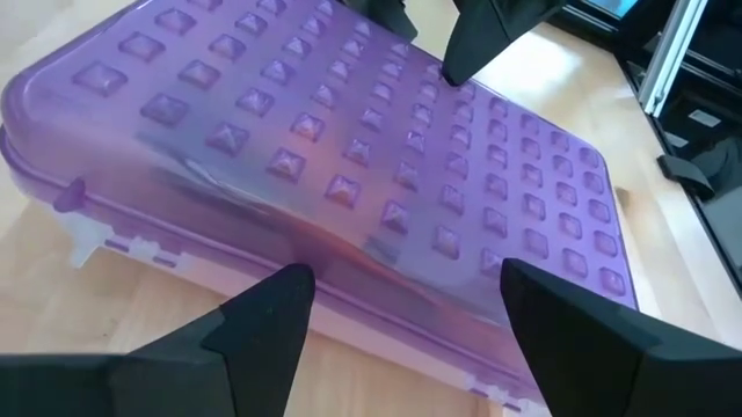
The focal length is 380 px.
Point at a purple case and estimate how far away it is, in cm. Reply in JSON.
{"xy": [244, 127], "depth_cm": 10.8}
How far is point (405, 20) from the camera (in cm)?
22.0
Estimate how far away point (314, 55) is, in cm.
14.0
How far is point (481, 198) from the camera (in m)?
0.134
